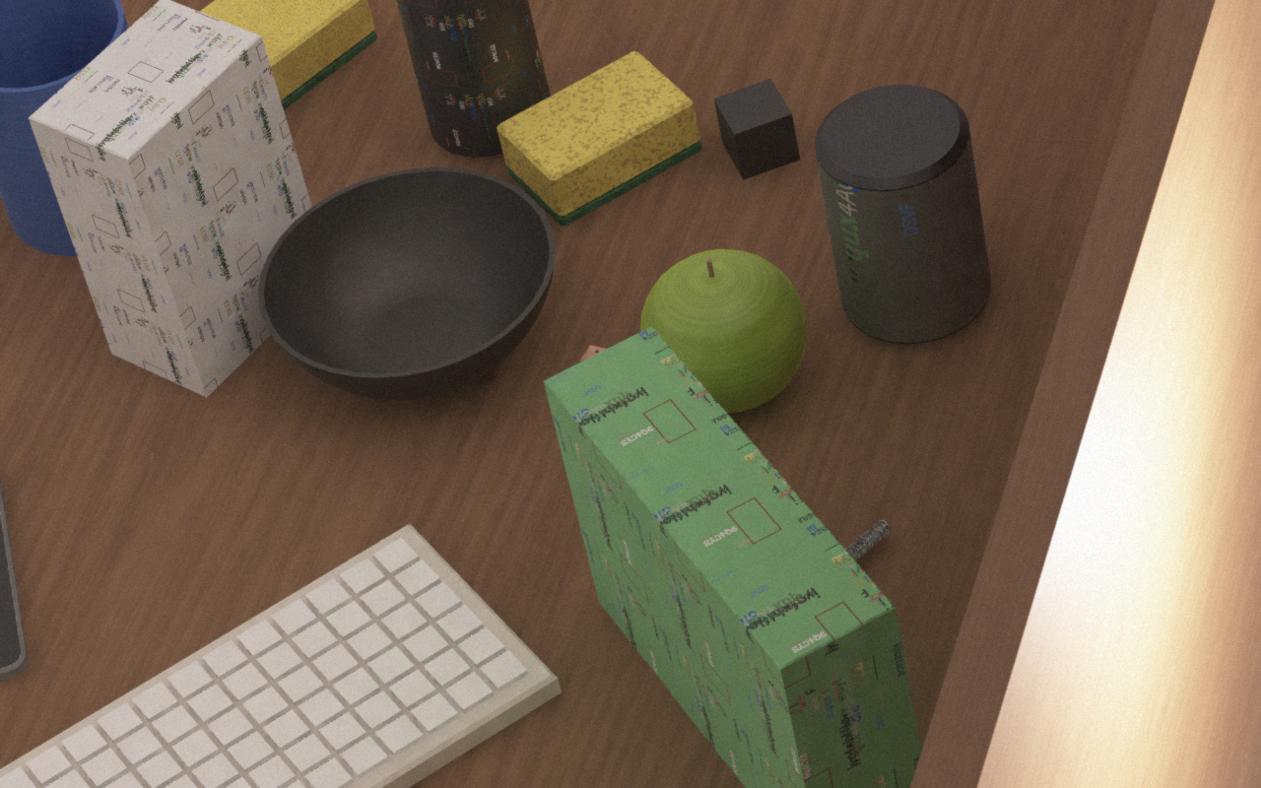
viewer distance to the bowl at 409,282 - 209cm
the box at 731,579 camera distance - 172cm
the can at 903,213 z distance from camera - 195cm
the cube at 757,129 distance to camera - 210cm
